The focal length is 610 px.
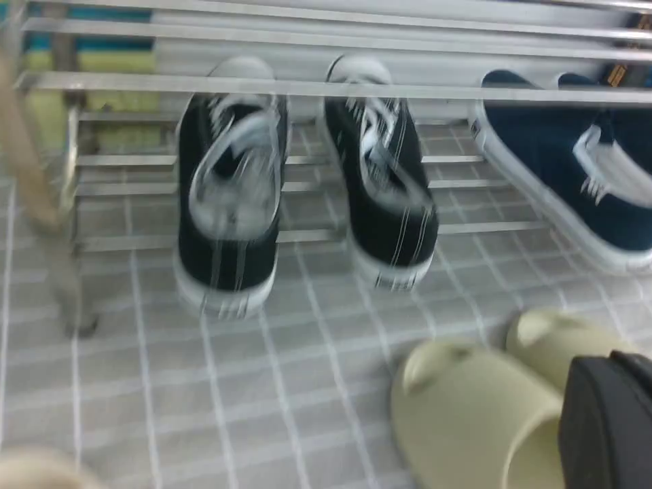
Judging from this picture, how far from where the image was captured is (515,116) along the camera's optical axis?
1.764 ft

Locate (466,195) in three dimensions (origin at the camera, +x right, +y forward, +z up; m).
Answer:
(0.160, 0.686, 0.056)

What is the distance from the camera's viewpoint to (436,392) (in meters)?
0.44

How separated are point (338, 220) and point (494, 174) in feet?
0.72

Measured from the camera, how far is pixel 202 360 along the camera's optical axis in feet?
1.59

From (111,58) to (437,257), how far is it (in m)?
0.35

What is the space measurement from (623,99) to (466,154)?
0.847 feet

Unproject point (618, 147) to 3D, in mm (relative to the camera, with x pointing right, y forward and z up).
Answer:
(256, 523, 85)

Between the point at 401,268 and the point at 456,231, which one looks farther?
the point at 456,231

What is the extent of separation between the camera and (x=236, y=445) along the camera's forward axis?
17.25 inches

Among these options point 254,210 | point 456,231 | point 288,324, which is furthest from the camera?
point 456,231

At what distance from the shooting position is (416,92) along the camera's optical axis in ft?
1.42

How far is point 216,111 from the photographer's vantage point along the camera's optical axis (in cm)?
47.1

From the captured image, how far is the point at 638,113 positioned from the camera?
54.0 cm

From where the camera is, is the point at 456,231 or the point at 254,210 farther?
the point at 456,231

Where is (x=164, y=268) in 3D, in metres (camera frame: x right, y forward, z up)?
(-0.139, 0.542, -0.021)

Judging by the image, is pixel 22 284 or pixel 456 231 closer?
pixel 22 284

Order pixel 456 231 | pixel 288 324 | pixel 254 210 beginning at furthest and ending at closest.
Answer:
pixel 456 231, pixel 288 324, pixel 254 210

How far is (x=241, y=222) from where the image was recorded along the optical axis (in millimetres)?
427

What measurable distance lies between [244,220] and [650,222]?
0.31 metres

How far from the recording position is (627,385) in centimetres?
9.9

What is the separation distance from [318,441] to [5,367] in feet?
0.75

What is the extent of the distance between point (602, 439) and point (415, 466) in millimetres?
380
